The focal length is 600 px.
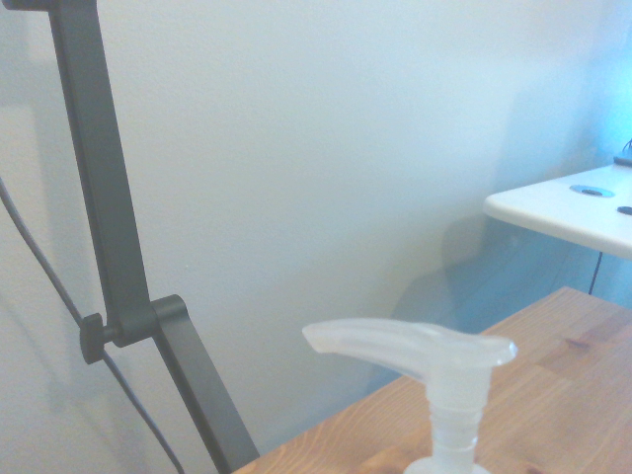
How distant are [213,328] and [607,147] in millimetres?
1432

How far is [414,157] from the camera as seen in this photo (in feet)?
3.957

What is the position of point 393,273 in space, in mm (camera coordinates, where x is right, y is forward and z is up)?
(170, 1311, -79)

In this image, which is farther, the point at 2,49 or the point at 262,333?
the point at 262,333

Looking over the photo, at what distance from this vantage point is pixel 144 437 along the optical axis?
98.3cm

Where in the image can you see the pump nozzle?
(443, 365)

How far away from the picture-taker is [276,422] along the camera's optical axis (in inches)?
47.91

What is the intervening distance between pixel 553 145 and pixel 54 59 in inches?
51.43

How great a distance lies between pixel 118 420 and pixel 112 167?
1.854ft

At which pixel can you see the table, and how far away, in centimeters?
(574, 376), 57.0 centimeters

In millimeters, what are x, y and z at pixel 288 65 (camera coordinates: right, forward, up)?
(-41, 908, 260)

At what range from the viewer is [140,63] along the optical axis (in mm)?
751

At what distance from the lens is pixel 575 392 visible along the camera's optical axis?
0.542 m

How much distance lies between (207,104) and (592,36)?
45.11 inches

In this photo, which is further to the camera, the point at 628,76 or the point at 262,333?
the point at 628,76

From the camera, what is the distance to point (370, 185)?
1147 mm

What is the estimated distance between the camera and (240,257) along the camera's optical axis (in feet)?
3.233

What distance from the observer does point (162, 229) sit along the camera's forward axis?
86.1 cm

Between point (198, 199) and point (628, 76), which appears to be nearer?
point (198, 199)
